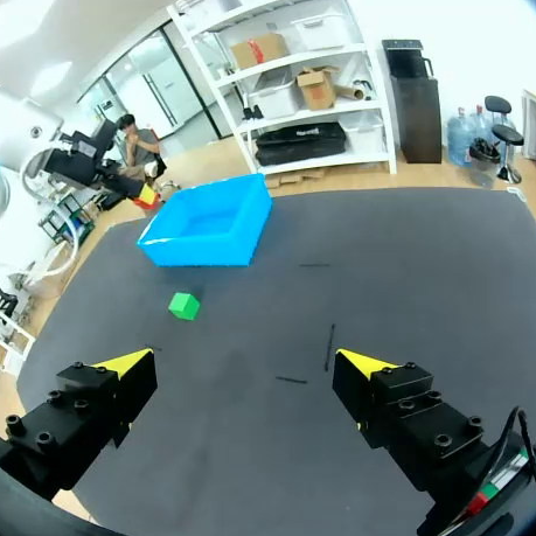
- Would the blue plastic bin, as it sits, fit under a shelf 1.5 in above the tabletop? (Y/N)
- N
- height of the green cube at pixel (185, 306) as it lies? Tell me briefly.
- It's 1.1 in tall.
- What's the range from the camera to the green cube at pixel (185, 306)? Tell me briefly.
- Its depth is about 13.8 in.
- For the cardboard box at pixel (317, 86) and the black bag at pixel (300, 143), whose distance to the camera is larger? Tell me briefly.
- The black bag is the more distant one.
